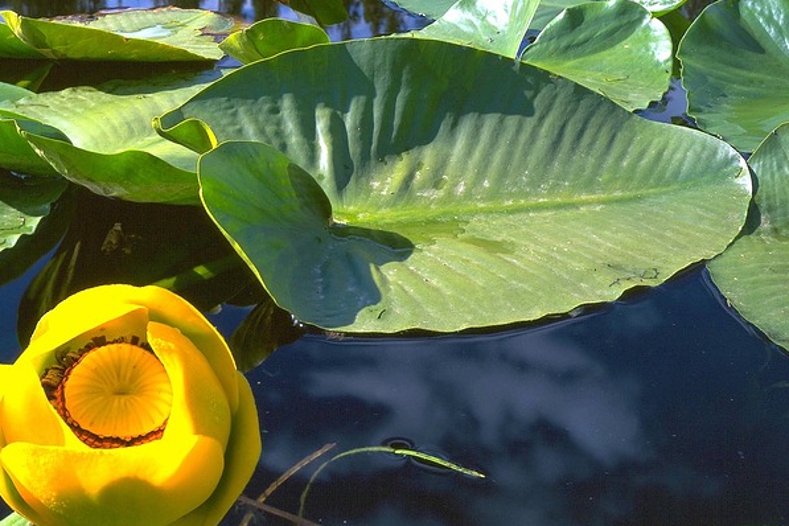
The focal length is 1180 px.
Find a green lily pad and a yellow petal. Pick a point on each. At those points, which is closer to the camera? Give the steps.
Green lily pad: pixel (450, 185), depth ≈ 44.3 cm
Yellow petal: pixel (115, 484), depth ≈ 24.2 cm
Depths: 24.2 < 44.3
Closer: yellow petal
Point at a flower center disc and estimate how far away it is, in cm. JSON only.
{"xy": [115, 394], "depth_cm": 25.4}
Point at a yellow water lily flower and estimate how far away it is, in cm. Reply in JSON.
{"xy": [115, 419], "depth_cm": 25.2}
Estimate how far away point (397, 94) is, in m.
0.45
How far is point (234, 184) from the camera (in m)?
0.37
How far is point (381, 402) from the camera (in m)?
0.36
